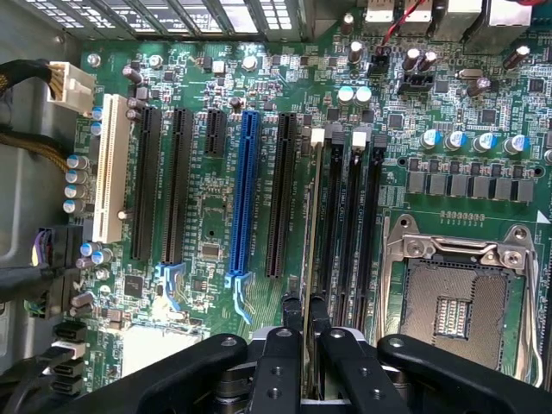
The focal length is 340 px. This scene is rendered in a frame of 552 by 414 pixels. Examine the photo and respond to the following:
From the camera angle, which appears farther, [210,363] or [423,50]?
[423,50]

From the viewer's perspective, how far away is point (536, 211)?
169mm

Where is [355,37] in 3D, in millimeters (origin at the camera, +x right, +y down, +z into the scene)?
(44, -94, 183)

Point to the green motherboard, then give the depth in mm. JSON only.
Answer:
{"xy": [207, 215], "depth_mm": 198}

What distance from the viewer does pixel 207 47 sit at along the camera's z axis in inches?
7.78

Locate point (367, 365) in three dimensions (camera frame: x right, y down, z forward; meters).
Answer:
(0.024, 0.040, 0.087)

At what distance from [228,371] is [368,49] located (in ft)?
0.56

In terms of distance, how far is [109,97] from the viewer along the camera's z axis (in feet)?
0.63

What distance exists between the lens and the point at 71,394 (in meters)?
0.21

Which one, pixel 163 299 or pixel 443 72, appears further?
pixel 163 299

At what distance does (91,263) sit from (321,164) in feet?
0.48

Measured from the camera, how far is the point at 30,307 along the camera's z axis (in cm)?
17.3

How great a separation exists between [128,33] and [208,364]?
19.4 cm

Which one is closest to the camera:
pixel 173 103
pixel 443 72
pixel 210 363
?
pixel 210 363

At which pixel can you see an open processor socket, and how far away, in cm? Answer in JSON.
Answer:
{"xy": [457, 302], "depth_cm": 17.4}

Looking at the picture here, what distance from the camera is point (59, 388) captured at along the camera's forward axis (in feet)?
0.68

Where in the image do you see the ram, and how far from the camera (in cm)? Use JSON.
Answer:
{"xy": [315, 215], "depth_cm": 17.7}

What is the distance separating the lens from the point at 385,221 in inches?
7.07

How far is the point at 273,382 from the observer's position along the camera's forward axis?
0.08 metres

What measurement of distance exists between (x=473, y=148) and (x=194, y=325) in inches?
7.16
